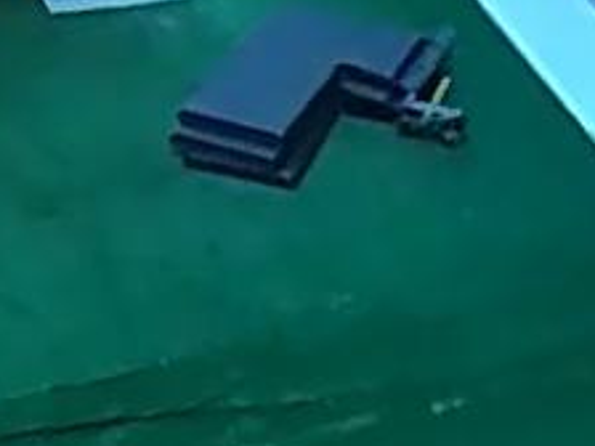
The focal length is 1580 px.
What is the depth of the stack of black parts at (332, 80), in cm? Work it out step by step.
Edge pixels: (170, 135), (452, 54)
True size ~ 9.5 cm
Size in pixels = sqrt((452 - 170)**2 + (135 - 54)**2) = 293 px
Depth = focal length * true size / size in pixels = 1580 * 9.5 / 293 = 51.2 cm
